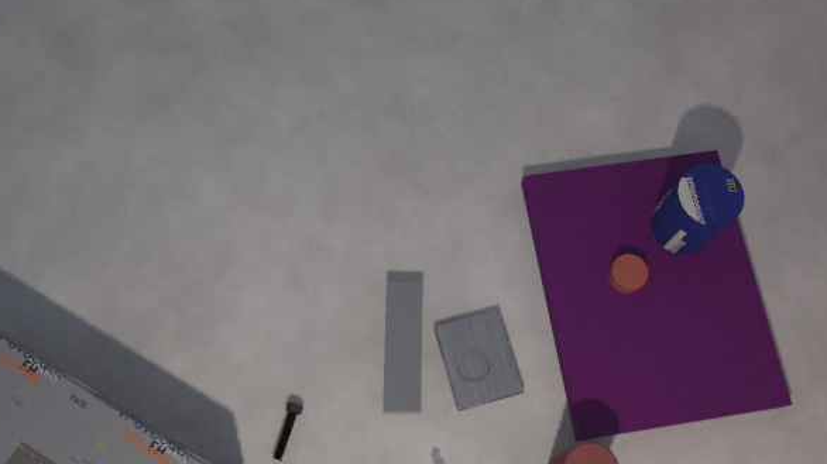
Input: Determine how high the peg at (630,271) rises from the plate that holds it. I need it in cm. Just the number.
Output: 1.2
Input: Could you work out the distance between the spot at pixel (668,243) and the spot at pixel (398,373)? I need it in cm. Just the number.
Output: 23.3
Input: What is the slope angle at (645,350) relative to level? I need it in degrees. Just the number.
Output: 0
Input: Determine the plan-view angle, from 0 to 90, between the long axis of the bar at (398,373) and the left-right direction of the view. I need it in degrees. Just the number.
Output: 89
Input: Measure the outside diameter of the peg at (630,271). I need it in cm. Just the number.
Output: 2.8
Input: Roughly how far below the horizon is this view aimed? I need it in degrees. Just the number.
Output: 71
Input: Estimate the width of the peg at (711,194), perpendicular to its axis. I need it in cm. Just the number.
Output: 4.9
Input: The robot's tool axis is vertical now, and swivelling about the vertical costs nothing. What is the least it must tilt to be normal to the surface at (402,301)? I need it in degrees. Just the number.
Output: 0
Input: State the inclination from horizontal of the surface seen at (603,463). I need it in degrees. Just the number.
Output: 0
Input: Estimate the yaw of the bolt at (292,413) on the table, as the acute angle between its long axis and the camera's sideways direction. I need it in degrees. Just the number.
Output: 74
